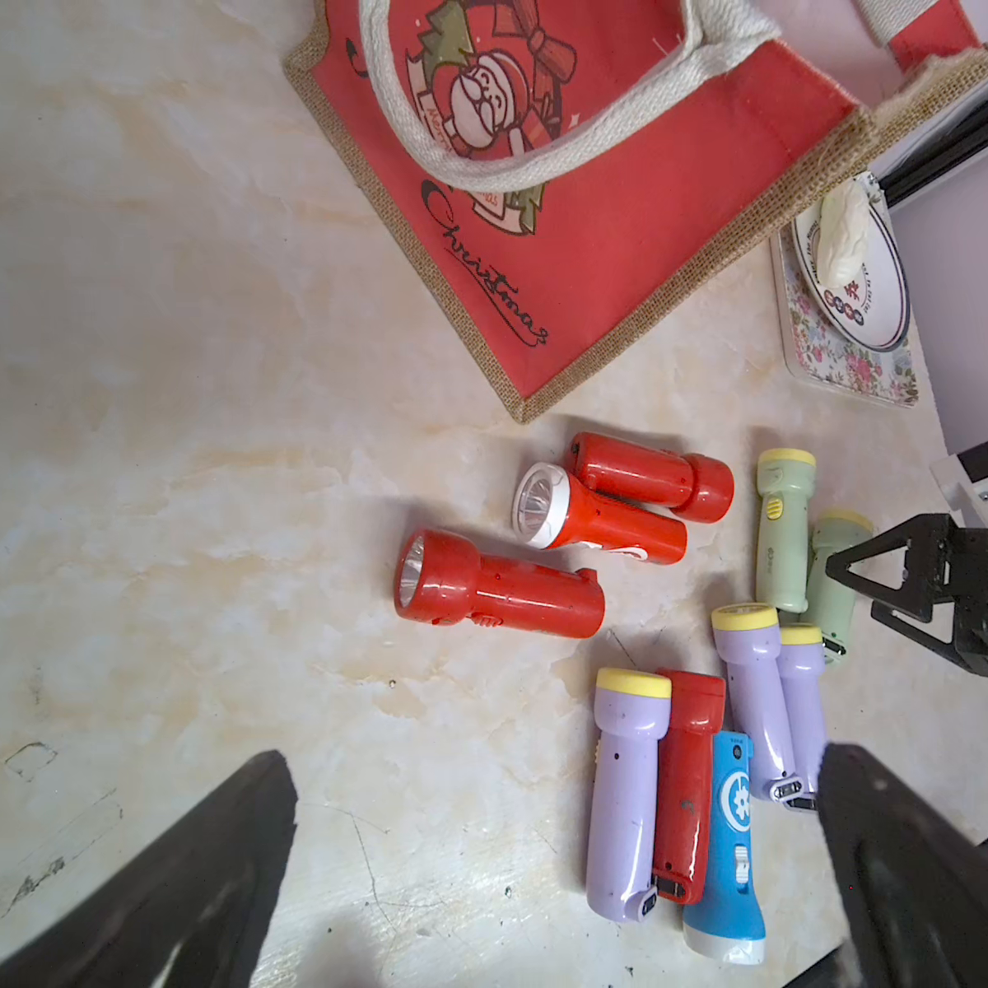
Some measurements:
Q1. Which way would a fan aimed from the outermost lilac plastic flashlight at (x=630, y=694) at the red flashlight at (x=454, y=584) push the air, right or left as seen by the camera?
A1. Left

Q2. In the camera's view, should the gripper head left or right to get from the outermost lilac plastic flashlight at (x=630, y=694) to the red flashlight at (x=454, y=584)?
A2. Left

